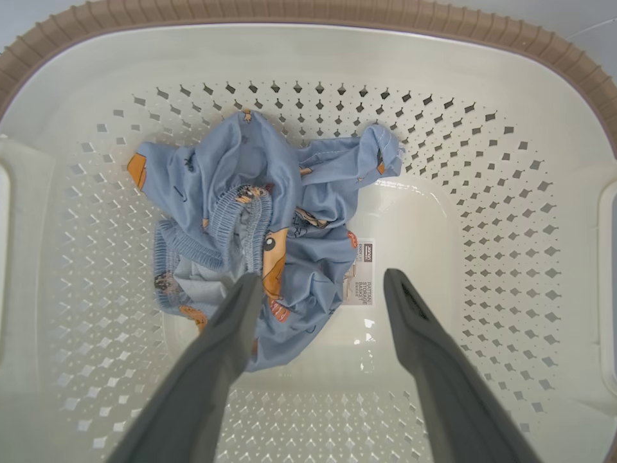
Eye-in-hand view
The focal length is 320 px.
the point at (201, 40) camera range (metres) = 0.13
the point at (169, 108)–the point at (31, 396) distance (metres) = 0.15
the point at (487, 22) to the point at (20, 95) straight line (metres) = 0.19
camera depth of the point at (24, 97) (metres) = 0.13
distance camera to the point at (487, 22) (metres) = 0.12
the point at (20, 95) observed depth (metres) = 0.13
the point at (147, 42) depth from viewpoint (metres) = 0.13
